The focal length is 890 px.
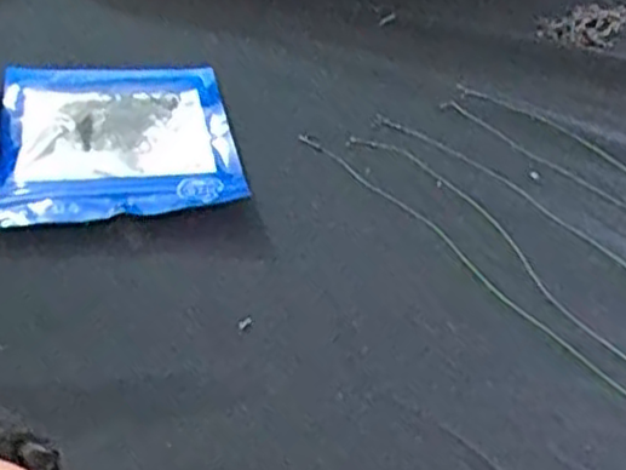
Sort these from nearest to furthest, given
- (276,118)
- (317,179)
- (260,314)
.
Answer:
(260,314) → (317,179) → (276,118)

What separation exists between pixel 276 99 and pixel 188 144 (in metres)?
0.049

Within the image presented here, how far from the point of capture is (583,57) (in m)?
0.491

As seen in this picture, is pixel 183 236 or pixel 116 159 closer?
pixel 183 236

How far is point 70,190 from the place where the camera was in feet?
1.101

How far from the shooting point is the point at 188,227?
1.082 ft

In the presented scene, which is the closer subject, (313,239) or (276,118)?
(313,239)

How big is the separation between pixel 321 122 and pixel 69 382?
0.191 meters

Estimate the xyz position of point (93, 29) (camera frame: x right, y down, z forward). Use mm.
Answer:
(-145, -135, 586)

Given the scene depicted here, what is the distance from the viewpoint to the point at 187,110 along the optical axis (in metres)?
0.418

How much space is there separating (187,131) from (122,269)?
4.44 inches

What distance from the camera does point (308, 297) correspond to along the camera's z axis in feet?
1.007

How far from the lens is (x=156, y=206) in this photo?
34.0 centimetres

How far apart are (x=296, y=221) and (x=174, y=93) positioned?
0.124 metres

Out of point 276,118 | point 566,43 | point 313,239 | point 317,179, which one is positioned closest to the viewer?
point 313,239

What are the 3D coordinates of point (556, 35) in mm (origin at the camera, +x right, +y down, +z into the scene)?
(139, -114, 509)

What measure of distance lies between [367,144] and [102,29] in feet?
0.876

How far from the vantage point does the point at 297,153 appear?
38.7 cm

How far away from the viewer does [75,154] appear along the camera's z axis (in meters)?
0.373

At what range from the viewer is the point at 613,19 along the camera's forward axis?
1.748 ft

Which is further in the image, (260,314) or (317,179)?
(317,179)

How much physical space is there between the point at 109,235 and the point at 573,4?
35.9 centimetres

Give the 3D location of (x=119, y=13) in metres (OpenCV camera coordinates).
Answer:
(-0.132, -0.150, 0.603)
